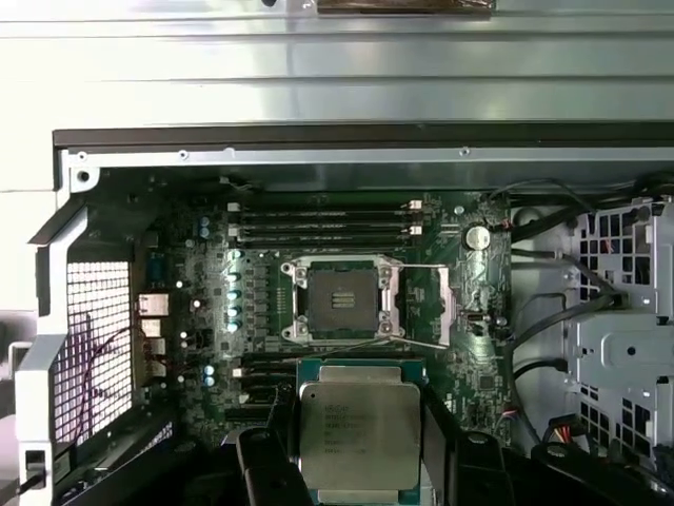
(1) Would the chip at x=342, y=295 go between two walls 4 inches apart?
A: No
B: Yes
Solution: B
